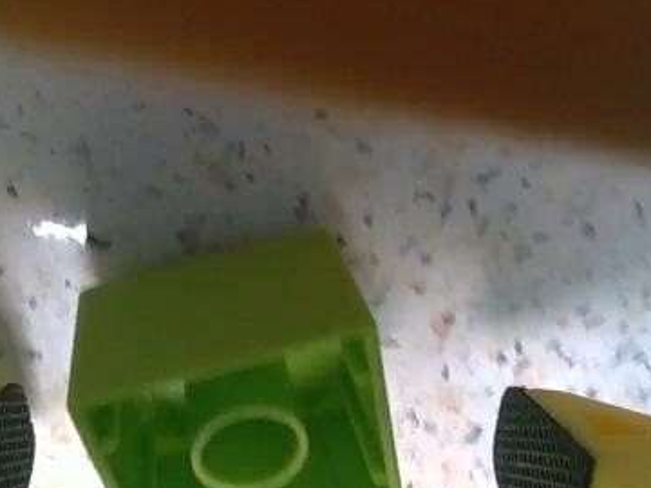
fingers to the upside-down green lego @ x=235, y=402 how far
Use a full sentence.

Measured from the fingertips, the upside-down green lego @ x=235, y=402 is 0.020 m away.

